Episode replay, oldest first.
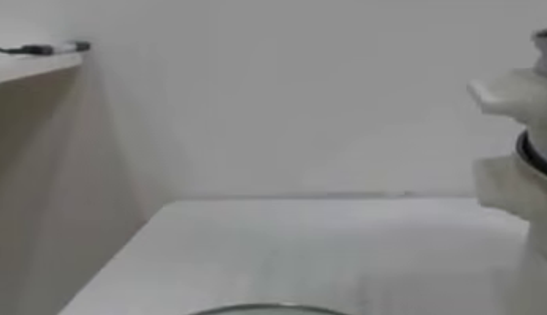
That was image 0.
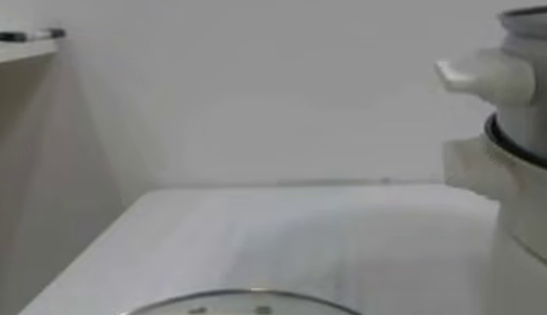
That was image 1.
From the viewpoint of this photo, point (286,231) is 56.4 cm away.
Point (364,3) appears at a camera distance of 62.7 cm.
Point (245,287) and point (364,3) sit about 36.4 cm from each other.
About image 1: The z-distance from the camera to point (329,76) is 65.8 cm.
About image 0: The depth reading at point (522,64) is 61.9 cm.
